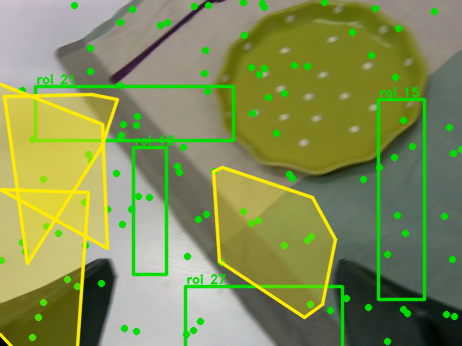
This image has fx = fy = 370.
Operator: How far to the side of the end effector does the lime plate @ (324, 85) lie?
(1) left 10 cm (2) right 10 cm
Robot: (2)
